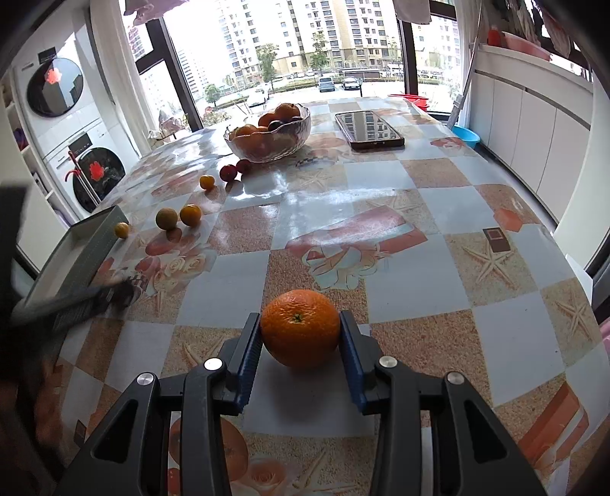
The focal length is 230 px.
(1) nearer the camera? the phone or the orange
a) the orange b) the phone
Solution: a) the orange
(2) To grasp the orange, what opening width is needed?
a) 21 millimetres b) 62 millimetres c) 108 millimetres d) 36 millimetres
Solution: d) 36 millimetres
